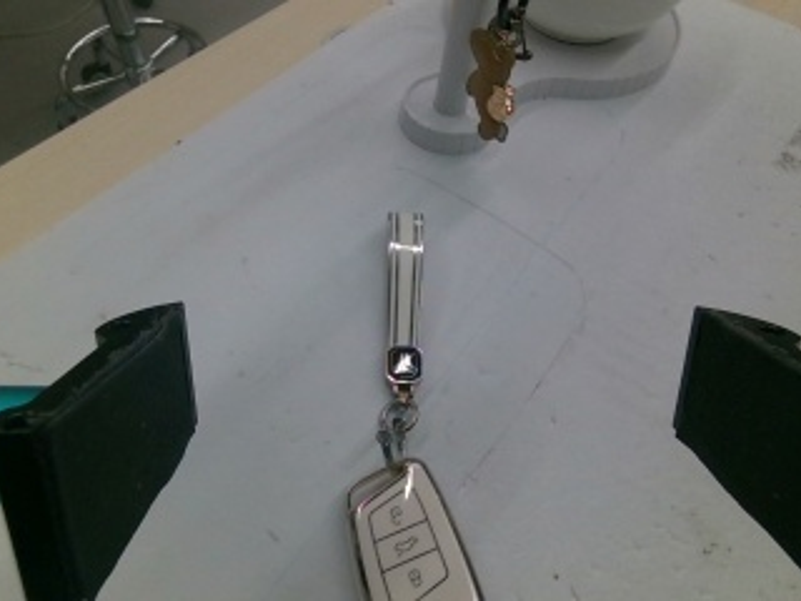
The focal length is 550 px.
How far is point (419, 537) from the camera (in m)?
0.196
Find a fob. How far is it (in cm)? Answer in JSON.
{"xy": [411, 557], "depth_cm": 19.3}
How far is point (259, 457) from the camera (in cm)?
22.4
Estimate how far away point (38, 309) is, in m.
0.256
